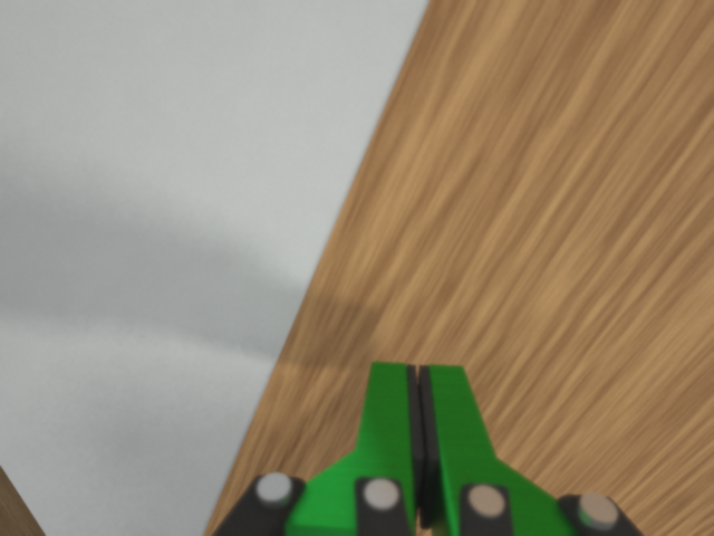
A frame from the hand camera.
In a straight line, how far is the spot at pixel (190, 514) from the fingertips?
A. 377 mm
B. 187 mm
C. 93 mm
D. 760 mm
C
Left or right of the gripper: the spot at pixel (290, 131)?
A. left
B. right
A
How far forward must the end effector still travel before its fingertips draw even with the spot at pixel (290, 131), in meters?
0.013 m
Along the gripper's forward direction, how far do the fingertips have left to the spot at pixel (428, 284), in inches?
0.5 in
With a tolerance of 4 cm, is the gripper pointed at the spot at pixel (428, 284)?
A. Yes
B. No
A
